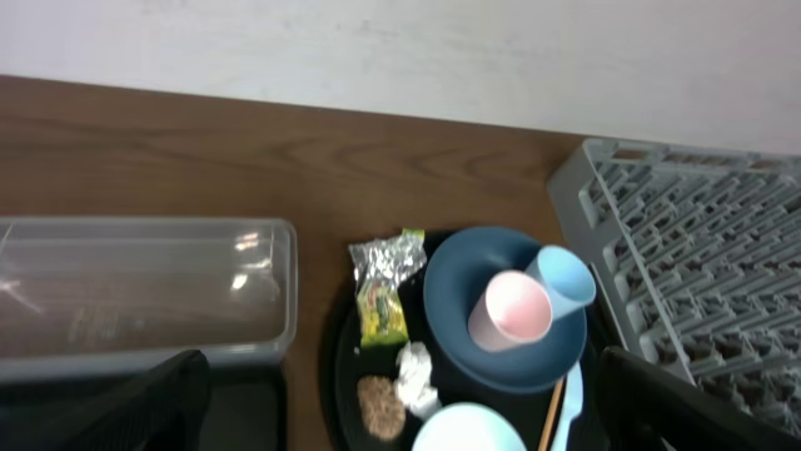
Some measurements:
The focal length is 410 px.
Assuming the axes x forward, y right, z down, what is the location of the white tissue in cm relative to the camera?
[40.3, 1.3, 16.6]
